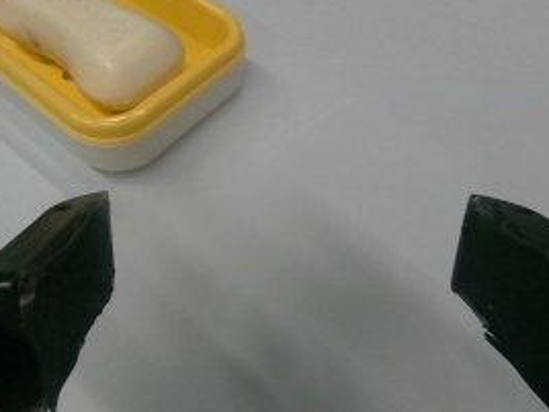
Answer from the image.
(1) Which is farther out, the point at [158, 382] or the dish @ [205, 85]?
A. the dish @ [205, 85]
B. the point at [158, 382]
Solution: A
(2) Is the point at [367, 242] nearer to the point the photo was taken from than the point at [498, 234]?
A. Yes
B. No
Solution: B
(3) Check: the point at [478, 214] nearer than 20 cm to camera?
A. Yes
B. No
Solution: A
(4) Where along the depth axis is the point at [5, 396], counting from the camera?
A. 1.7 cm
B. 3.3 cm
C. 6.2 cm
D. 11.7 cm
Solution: C
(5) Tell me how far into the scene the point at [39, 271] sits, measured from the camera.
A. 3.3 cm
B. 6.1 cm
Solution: B
